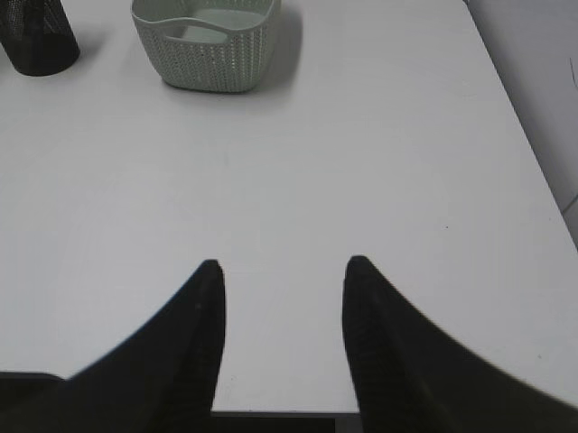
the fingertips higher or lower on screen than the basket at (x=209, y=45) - lower
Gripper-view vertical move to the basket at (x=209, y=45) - up
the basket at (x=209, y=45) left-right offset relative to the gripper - left 7.0 centimeters
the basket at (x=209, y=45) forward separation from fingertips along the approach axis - 37.5 centimeters
